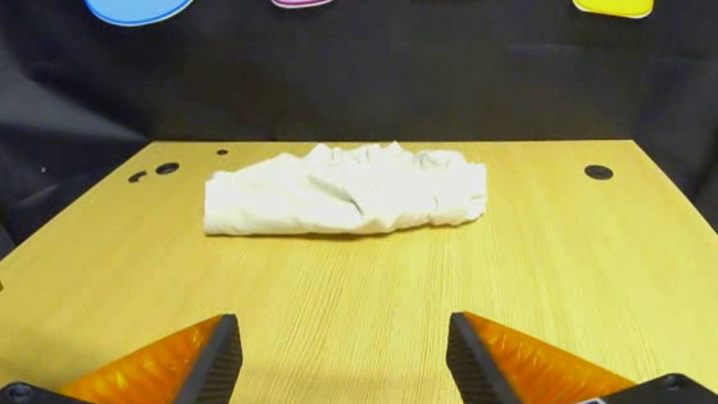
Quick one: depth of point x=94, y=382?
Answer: Approx. 8.7 cm
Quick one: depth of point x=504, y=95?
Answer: Approx. 66.9 cm
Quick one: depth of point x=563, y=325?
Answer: Approx. 41.5 cm
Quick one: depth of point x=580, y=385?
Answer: Approx. 9.0 cm
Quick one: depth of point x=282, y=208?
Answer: Approx. 59.8 cm
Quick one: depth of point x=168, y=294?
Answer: Approx. 49.5 cm
